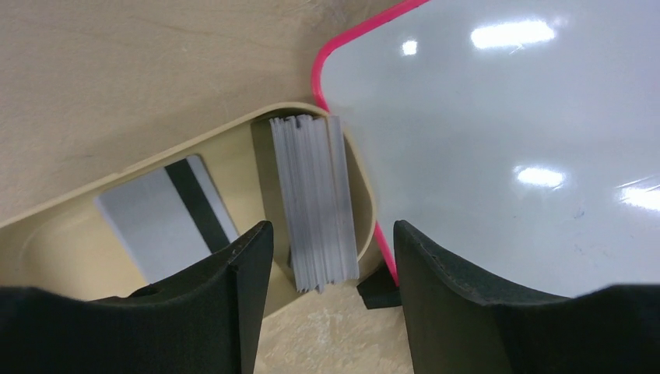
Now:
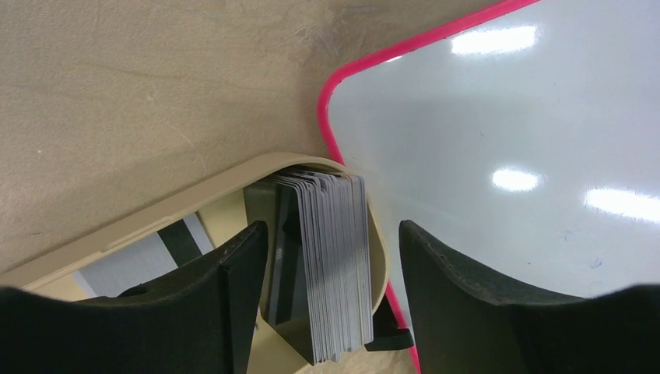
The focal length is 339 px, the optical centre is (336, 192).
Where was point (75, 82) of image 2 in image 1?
[126, 32]
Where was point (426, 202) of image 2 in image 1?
[423, 147]
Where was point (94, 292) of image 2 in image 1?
[131, 211]
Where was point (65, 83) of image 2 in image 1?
[119, 33]
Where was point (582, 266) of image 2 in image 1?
[573, 207]
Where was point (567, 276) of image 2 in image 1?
[560, 218]
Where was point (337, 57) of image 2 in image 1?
[345, 23]
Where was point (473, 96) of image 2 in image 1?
[461, 43]
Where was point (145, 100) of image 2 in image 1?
[181, 50]
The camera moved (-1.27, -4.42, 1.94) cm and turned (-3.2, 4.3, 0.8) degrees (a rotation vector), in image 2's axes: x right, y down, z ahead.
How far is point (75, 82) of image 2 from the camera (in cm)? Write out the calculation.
In image 1: (126, 32)
Lens distortion: small
With the camera's turn undone = (126, 32) rotated by (3.2, -4.3, -0.8) degrees = (79, 2)
Disparity in y = 2 - 82 = -80 px
Pixels from centre = 2 - 192 = -190 px
Depth = (focal length * move down - pixels from centre * move ahead) / disparity = (339 * (-4.42) - (-190) * 1.94) / (-80) = (-1498.38 - (-368.6)) / (-80) = -1129.78 / (-80) = 14.1 cm
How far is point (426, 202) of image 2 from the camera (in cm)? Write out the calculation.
In image 1: (423, 147)
Lens distortion: small
With the camera's turn undone = (423, 147) rotated by (3.2, -4.3, -0.8) degrees = (396, 127)
Disparity in y = 127 - 202 = -75 px
Pixels from centre = 127 - 192 = -65 px
Depth = (focal length * move down - pixels from centre * move ahead) / disparity = (339 * (-4.42) - (-65) * 1.94) / (-75) = (-1498.38 - (-126.1)) / (-75) = -1372.28 / (-75) = 18.3 cm
